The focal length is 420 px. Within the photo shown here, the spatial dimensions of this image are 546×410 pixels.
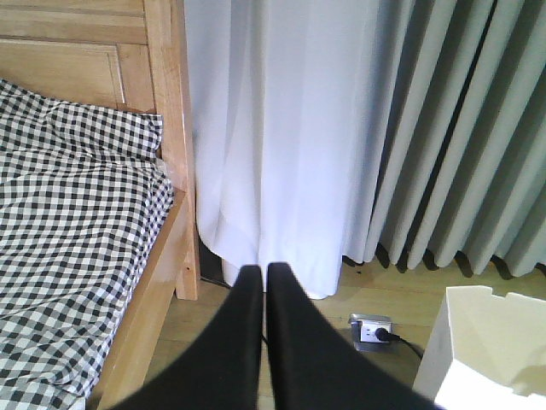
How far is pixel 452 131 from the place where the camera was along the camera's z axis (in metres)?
1.131

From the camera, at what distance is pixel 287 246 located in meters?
1.161

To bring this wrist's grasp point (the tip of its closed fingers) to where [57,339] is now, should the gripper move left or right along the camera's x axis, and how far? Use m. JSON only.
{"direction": "left", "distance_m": 0.260}

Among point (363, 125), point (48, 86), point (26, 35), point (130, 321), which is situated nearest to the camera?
point (130, 321)

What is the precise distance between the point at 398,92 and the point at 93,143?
752 millimetres

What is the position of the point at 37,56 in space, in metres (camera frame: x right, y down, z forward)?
(-0.470, -0.271, 0.885)

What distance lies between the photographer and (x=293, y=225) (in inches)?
44.79

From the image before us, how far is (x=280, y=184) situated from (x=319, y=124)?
178 mm

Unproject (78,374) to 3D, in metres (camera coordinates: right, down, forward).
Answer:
(-0.233, 0.236, 0.534)

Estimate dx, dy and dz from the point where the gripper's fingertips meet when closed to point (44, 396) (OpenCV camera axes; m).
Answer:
(-0.240, 0.200, 0.344)

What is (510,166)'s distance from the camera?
1.203 meters

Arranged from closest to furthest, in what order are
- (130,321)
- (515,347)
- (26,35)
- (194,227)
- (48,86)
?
(130,321)
(515,347)
(26,35)
(48,86)
(194,227)

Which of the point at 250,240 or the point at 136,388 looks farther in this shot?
the point at 250,240

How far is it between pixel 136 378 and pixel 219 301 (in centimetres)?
53.7

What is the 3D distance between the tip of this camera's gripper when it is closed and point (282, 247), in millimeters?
1046

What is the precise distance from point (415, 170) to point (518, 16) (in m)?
0.447

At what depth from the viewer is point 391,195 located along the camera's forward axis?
1242 millimetres

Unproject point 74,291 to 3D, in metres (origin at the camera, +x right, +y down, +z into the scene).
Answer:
(-0.272, 0.151, 0.610)

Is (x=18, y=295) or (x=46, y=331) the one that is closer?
(x=46, y=331)

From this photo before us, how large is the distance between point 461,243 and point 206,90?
3.282 feet

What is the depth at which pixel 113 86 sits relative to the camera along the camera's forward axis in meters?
0.918

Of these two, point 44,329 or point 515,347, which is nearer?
point 44,329

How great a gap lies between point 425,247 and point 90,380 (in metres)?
1.064

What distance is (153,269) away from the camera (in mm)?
809

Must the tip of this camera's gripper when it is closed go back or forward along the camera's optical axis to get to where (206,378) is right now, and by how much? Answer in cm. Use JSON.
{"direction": "back", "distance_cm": 5.5}

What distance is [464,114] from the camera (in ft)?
3.537

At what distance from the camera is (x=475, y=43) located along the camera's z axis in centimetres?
98.3
